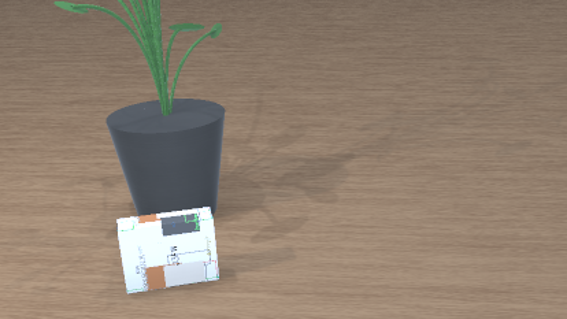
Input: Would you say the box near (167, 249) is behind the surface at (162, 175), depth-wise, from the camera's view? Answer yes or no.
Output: no
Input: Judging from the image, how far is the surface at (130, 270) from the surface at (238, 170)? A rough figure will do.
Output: 330 millimetres
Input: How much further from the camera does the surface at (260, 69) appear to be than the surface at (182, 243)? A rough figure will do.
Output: 852 millimetres
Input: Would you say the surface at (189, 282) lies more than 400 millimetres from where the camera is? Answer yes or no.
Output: yes
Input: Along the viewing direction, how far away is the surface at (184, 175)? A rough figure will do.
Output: 826 millimetres
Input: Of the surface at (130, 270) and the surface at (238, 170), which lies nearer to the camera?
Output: the surface at (130, 270)
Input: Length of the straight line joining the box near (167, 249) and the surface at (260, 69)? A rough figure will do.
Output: 899 millimetres
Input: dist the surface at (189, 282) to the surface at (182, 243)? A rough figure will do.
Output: 44 millimetres
